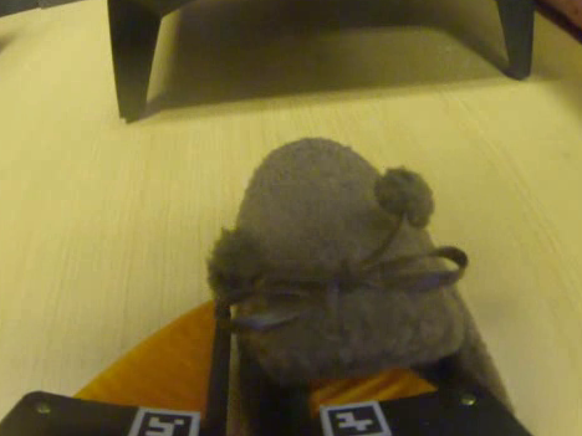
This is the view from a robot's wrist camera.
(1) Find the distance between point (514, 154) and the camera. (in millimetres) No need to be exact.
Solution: 270 millimeters
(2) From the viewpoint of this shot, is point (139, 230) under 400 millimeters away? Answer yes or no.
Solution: Yes
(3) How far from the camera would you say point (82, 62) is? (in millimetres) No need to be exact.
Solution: 349 millimeters
